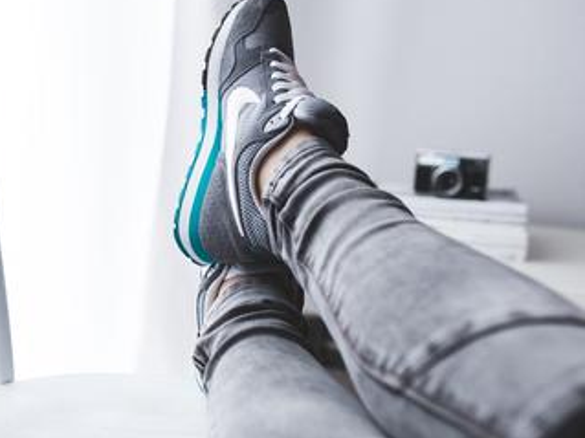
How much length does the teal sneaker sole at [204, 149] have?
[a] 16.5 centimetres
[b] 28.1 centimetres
b
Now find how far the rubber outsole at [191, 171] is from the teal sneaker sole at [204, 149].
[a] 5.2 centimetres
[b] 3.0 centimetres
b
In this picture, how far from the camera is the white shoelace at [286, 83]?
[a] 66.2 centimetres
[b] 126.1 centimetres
b
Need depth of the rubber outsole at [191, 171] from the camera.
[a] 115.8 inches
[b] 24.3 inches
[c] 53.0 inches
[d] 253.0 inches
c
